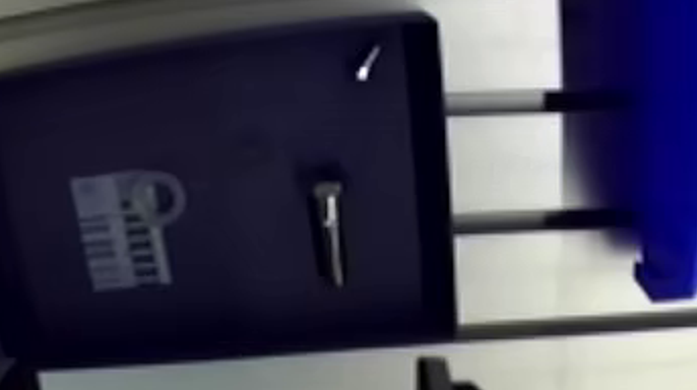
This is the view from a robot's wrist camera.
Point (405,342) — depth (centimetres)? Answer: 31.4 cm.
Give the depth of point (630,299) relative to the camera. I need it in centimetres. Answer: 32.5 cm.
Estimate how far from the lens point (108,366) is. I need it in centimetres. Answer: 31.7 cm.
